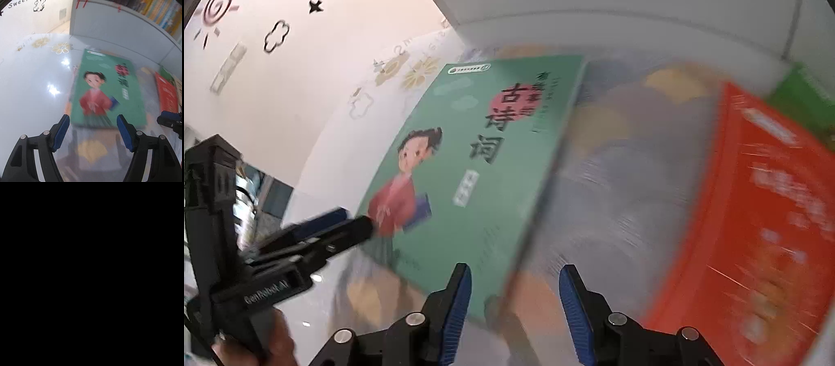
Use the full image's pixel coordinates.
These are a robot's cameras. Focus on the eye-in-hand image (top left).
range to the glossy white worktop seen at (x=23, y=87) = 16.1 centimetres
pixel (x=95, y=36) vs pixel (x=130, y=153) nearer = Pixel (x=130, y=153)
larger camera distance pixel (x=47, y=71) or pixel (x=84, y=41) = Pixel (x=84, y=41)
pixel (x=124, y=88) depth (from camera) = 19.8 centimetres
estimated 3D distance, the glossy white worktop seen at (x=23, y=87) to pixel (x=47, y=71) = 7.2 centimetres
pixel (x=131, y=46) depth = 31.2 centimetres
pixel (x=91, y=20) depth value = 24.4 centimetres
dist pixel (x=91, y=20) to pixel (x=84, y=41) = 9.0 centimetres
